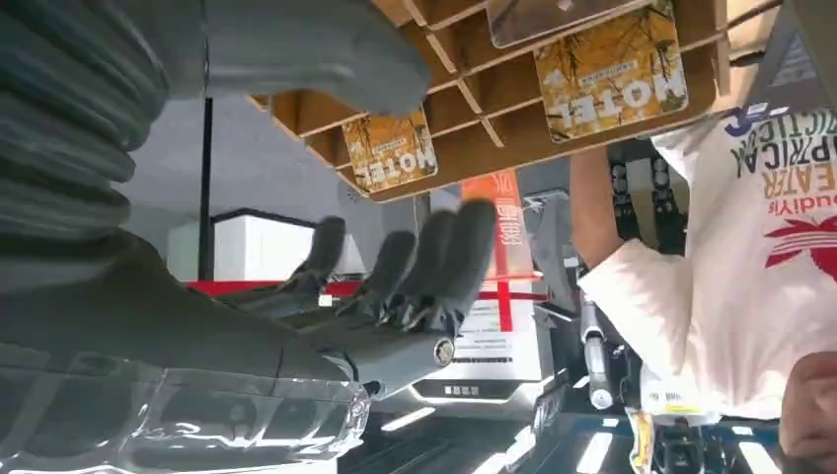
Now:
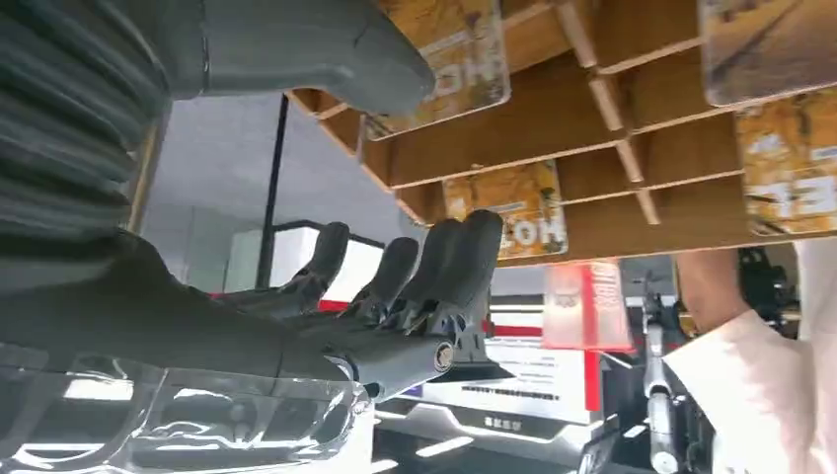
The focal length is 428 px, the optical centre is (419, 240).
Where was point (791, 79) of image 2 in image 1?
[536, 26]
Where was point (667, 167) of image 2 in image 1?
[498, 100]
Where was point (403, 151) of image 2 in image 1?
[309, 104]
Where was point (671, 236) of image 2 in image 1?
[513, 154]
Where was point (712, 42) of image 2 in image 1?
[489, 5]
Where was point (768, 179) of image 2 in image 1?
[557, 102]
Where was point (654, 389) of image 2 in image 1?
[589, 335]
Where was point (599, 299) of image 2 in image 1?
[505, 236]
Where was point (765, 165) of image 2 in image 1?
[554, 92]
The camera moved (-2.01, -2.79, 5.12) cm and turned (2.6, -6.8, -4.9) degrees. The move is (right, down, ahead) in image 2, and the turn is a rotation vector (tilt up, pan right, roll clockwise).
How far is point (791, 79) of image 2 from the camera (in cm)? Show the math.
In image 1: (536, 26)
Lens distortion: small
Without the rotation = (536, 26) rotated by (-2.6, 6.8, 4.9) degrees = (607, 54)
Shift in x = 607 − 791 = -184 px
Pixels from centre = 607 − 419 = 188 px
Depth = (focal length × move right − pixels from centre × move ahead) ÷ shift = (428 × (-2.01) − 188 × 5.12) ÷ (-184) = (-860.28 − 962.56) ÷ (-184) = -1822.84 ÷ (-184) = 9.9 cm
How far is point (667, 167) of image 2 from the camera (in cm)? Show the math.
In image 1: (498, 100)
Lens distortion: small
Without the rotation = (498, 100) rotated by (-2.6, 6.8, 4.9) degrees = (562, 127)
Shift in x = 562 − 667 = -105 px
Pixels from centre = 562 − 419 = 143 px
Depth = (focal length × move right − pixels from centre × move ahead) ÷ shift = (428 × (-2.01) − 143 × 5.12) ÷ (-105) = (-860.28 − 732.16) ÷ (-105) = -1592.44 ÷ (-105) = 15.2 cm
